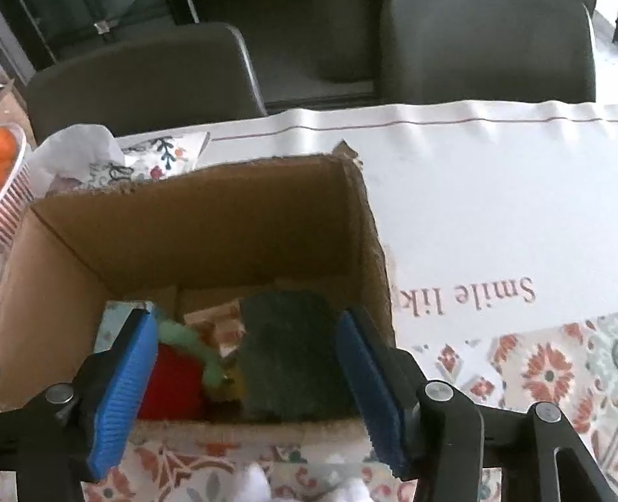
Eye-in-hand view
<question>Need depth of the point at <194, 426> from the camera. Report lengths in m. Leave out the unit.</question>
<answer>0.151</answer>
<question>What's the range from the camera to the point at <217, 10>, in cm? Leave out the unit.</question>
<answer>215.8</answer>
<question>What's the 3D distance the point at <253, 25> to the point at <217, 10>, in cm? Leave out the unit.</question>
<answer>41.1</answer>
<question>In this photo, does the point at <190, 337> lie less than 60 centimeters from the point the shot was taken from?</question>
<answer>Yes</answer>
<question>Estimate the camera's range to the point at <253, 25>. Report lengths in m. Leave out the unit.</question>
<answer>1.981</answer>
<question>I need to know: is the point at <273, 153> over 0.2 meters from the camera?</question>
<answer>Yes</answer>
